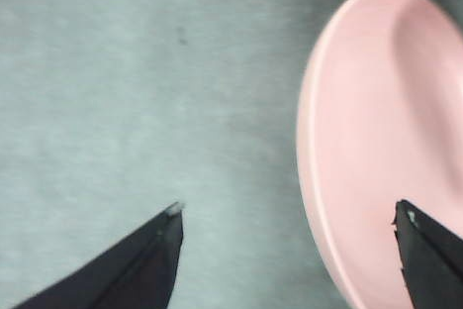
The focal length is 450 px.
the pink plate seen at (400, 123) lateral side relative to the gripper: right
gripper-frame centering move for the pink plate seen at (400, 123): right 6.9 cm, down 3.9 cm
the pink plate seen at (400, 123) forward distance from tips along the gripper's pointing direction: 16.2 cm
